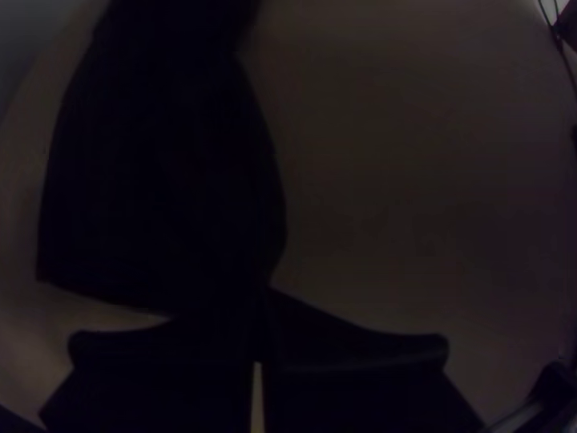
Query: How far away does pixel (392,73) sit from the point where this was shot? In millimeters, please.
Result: Pixel (392,73) sits about 185 mm away.
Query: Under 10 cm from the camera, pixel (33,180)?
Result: No
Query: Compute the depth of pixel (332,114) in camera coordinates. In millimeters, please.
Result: I'd say 180 mm.
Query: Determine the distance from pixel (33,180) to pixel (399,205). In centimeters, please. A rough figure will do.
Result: The distance is about 33 cm.
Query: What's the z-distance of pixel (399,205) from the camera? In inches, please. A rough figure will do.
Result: About 7 in from the camera.
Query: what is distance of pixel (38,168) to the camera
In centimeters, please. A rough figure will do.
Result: The camera is 19 cm from pixel (38,168).
